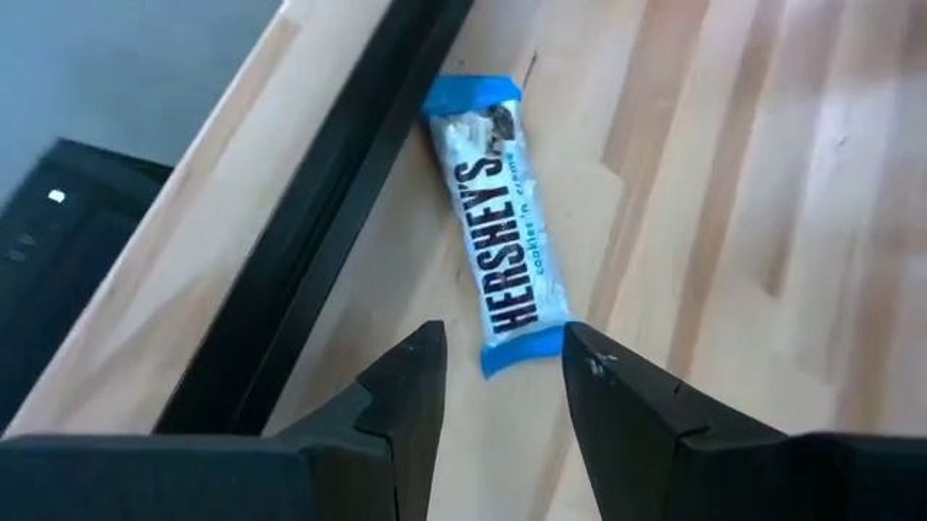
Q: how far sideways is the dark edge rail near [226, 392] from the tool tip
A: 6.2 centimetres to the left.
